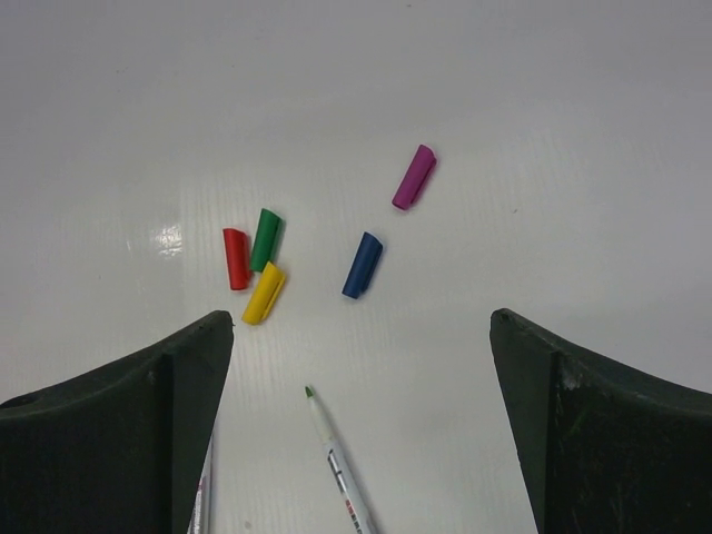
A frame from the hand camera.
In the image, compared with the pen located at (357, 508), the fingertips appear higher.
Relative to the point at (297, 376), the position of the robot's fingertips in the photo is higher.
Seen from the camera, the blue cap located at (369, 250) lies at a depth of 11 in.
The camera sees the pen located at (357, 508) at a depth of 10 in.
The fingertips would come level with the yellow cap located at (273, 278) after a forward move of 4 in.
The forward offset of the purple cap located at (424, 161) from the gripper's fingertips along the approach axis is 6 in.
